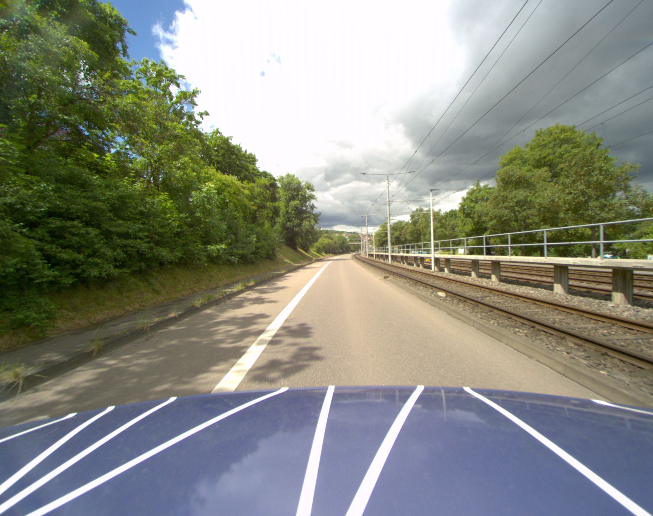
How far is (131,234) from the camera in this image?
776cm

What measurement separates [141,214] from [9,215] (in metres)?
3.31

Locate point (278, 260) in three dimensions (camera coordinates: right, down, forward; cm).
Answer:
(-504, 27, 2795)

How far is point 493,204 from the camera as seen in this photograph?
1050 inches

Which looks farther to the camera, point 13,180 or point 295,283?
point 295,283

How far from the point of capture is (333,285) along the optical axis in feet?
42.9

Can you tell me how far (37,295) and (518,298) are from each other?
11622mm

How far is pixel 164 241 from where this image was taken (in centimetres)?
974

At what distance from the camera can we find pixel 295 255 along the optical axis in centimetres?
4025

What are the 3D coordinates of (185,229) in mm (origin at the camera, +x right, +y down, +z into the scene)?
(-6398, -1320, 12163)

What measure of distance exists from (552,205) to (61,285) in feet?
90.0

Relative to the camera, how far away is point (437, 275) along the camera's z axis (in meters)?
15.8

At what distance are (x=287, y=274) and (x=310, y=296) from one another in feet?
33.0

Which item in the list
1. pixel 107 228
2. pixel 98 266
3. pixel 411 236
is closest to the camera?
pixel 98 266

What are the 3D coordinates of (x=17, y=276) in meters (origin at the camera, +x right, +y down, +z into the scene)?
(-5.20, 0.32, 4.57)

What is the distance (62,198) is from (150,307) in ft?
10.9

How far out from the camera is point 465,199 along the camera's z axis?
107ft

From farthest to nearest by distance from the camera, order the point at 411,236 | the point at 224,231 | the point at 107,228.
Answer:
the point at 411,236
the point at 224,231
the point at 107,228

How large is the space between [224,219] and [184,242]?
6125mm

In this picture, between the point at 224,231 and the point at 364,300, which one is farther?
the point at 224,231

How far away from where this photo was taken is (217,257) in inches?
555

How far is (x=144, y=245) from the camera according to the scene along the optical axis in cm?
783
